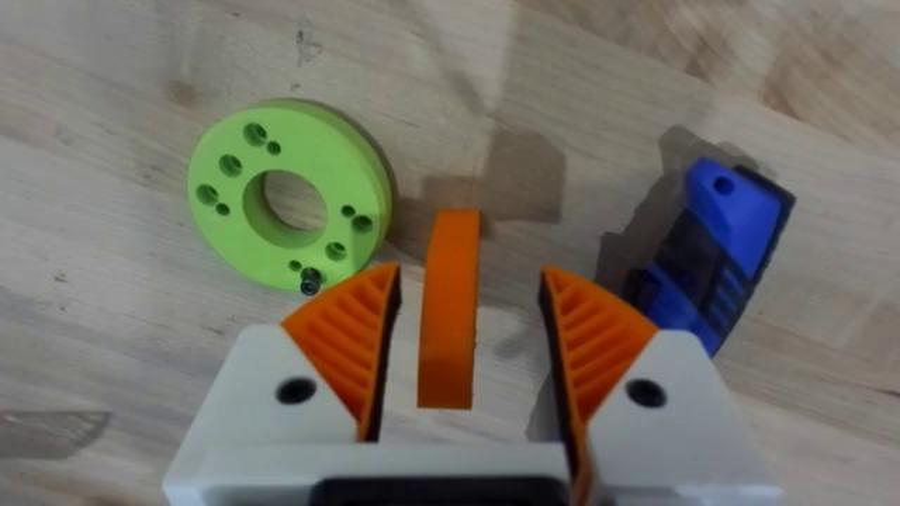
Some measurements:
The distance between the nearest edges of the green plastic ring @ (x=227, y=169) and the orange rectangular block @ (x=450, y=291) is 2.1 cm.
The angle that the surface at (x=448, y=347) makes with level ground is 37 degrees.
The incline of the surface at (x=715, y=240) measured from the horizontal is 25 degrees.
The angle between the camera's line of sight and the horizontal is 61 degrees.
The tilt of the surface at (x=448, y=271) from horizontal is 75 degrees.
